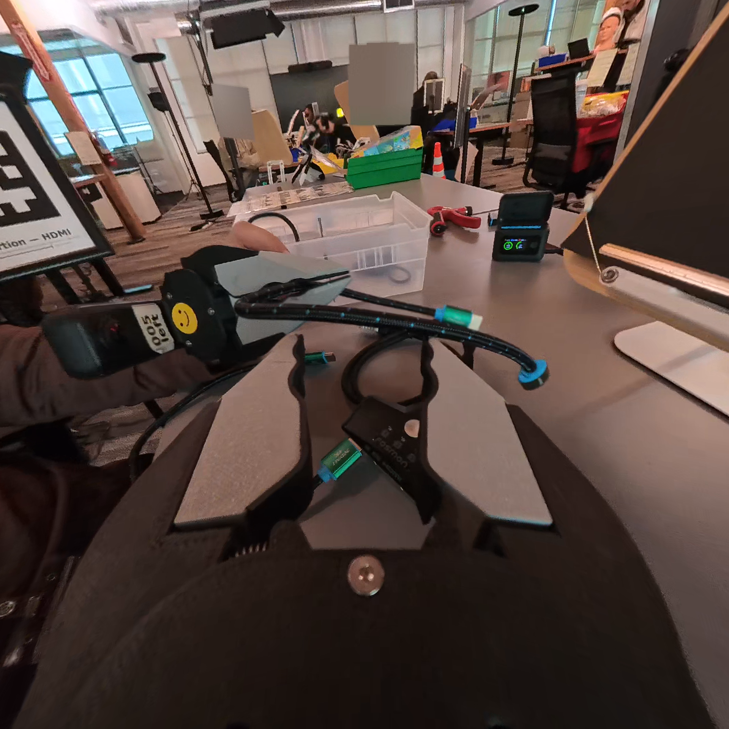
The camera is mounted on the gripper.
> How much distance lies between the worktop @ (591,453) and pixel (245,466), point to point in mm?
253
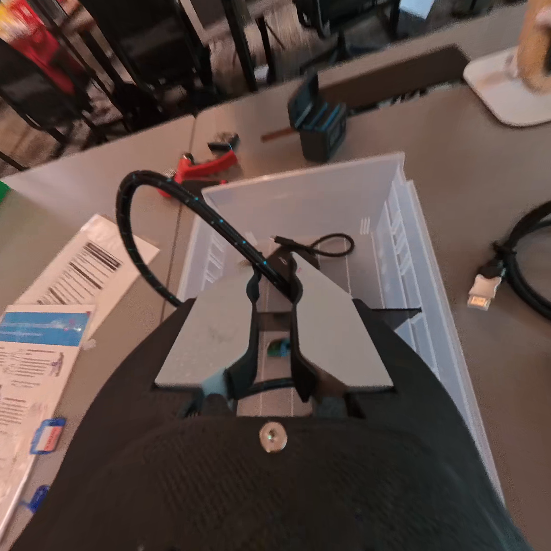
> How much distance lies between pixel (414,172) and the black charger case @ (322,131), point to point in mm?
144
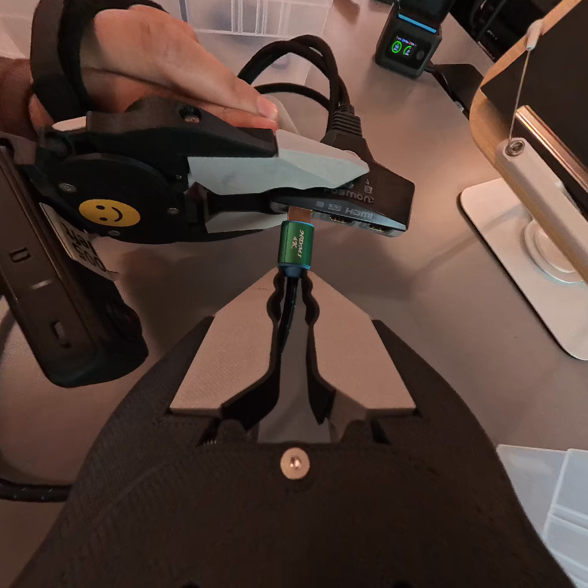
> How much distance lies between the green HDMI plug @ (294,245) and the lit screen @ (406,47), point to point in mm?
404
